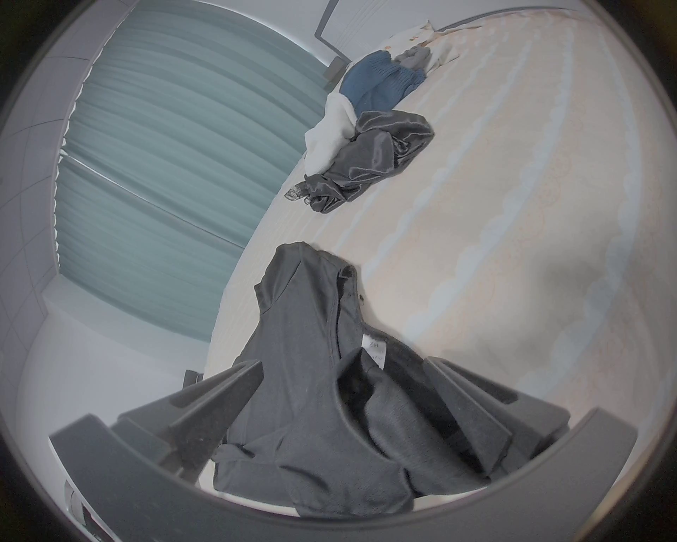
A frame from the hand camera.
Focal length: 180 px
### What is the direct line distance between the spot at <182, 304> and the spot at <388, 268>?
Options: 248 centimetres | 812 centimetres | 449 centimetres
248 centimetres

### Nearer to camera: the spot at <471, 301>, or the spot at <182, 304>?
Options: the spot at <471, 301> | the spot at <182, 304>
the spot at <471, 301>

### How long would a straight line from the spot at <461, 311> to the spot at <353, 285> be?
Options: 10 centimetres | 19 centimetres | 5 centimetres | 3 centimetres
10 centimetres

